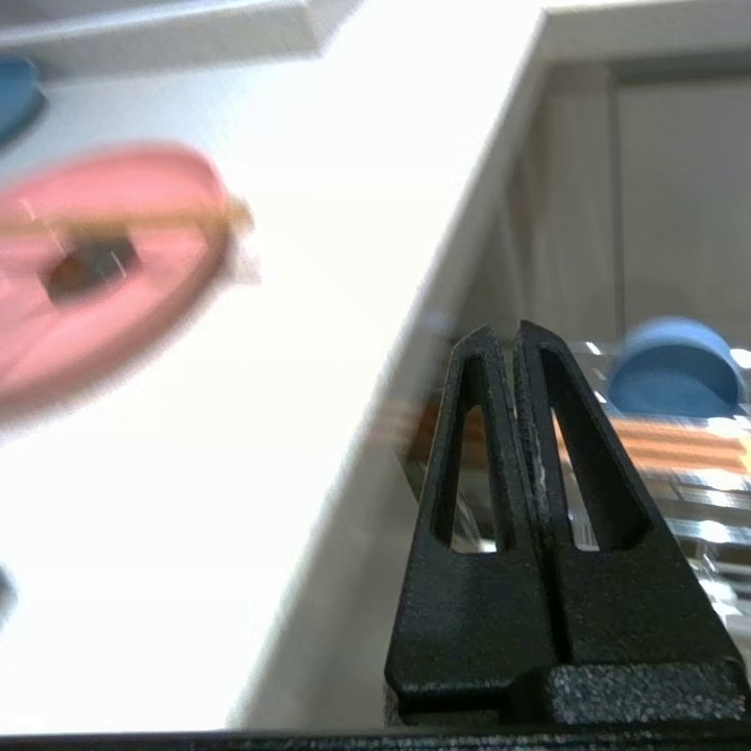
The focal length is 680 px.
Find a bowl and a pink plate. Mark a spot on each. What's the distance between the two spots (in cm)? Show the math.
Bowl: pixel (676, 369), depth ≈ 55.1 cm
Pink plate: pixel (30, 276), depth ≈ 34.8 cm
Difference in the image plane ≈ 40.6 cm
Depth difference = 55.1 − 34.8 = 20.3 cm
Straight-line distance = √(difference in the image plane² + depth difference²) = √(40.6² + 20.3²) = 45.4 cm
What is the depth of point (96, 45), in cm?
60.4
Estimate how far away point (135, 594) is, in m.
0.209
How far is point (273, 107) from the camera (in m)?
0.454
